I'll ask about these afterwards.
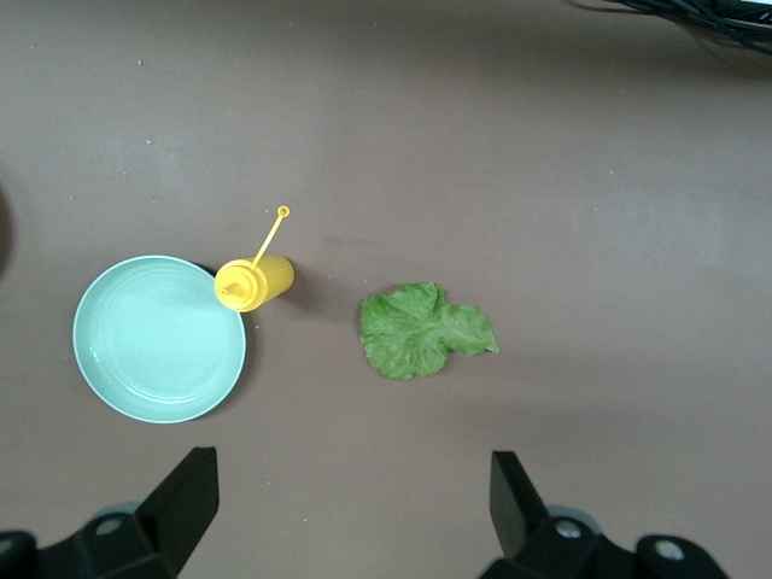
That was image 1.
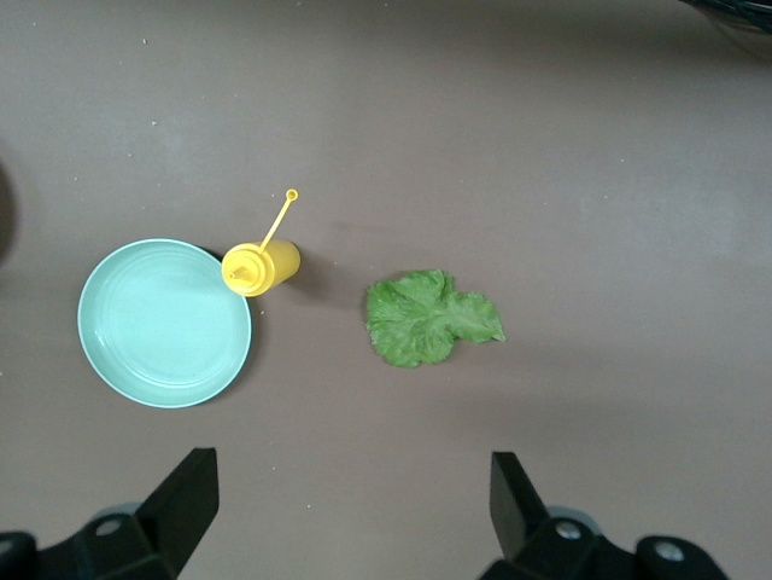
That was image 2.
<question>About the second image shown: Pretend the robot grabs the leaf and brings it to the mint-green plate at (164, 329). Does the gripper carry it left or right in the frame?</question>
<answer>Left.</answer>
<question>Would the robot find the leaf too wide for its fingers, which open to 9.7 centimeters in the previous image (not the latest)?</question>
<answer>Yes.</answer>
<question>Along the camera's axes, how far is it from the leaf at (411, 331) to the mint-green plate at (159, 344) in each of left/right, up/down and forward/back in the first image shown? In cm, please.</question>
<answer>Left 30.2 centimeters, down 1.6 centimeters, back 0.2 centimeters.</answer>
